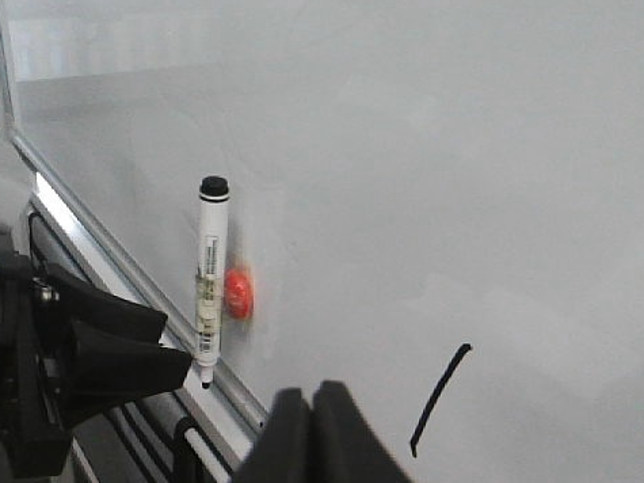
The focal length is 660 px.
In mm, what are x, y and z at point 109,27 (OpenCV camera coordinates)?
(-145, -145, 456)

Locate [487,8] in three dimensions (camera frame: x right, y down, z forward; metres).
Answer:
(0.050, -0.070, 0.203)

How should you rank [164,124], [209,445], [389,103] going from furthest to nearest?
[209,445]
[164,124]
[389,103]

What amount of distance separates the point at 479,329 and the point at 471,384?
2.4 centimetres

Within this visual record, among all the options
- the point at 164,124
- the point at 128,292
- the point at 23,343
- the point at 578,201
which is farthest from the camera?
the point at 128,292

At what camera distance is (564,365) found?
0.208 meters

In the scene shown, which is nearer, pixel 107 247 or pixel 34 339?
pixel 34 339

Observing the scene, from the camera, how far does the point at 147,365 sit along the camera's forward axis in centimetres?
32.9

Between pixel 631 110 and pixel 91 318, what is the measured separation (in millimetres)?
258

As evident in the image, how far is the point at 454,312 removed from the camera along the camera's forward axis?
0.243m

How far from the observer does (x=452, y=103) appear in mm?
222

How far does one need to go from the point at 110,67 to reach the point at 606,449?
40.1 centimetres

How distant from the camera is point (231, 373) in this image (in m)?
0.420

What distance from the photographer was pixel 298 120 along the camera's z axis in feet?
0.974

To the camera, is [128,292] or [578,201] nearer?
[578,201]

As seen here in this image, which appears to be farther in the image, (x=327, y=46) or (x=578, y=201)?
(x=327, y=46)

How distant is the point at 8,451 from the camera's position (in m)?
0.269

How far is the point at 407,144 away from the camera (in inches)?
9.60

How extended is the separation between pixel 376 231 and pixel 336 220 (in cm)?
2.6

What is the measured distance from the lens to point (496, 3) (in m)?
0.200

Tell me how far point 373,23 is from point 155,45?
0.202 meters

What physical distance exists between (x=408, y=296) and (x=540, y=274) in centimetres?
6.5

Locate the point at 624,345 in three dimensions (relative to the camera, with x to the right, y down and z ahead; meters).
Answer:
(0.086, 0.029, 0.190)
